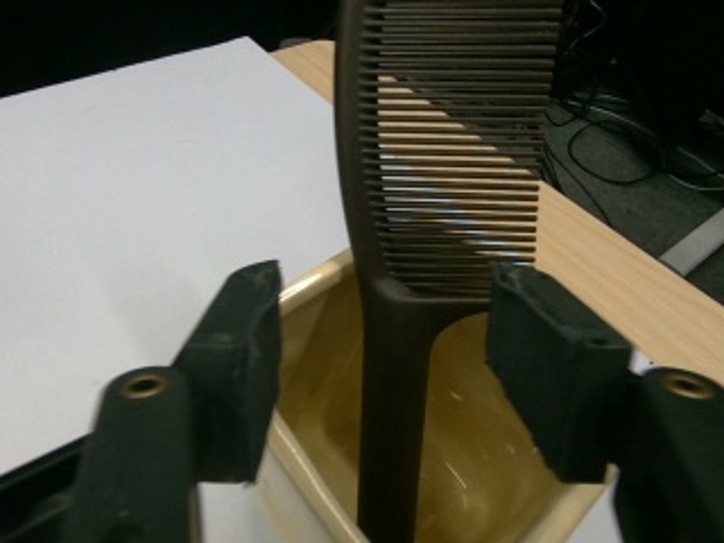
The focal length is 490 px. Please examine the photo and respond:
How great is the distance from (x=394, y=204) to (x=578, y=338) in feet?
0.164

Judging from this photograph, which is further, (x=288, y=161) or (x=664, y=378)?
(x=288, y=161)

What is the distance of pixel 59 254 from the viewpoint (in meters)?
0.261

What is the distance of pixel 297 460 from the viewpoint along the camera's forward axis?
0.089 meters

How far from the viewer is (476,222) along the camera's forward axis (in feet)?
0.356

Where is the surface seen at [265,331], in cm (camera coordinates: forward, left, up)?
(7.9, 1.6, -1.0)

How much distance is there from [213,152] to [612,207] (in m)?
1.346

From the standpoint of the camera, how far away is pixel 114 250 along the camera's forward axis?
266 millimetres

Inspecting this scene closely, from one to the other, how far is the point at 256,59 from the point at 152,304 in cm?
25.7

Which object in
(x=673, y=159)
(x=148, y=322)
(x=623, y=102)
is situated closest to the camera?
(x=148, y=322)

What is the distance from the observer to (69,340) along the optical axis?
0.229 m

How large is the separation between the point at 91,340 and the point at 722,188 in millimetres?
1727

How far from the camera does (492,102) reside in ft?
0.336

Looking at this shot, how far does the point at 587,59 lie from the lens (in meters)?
1.727

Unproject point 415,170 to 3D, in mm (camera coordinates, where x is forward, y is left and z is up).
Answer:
(106, -11, 22)

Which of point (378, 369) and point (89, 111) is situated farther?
point (89, 111)

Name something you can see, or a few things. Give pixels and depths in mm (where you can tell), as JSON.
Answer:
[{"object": "dark brown comb", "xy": [444, 148], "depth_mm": 105}, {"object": "cream square cup", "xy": [320, 308]}]

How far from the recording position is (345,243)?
0.946ft
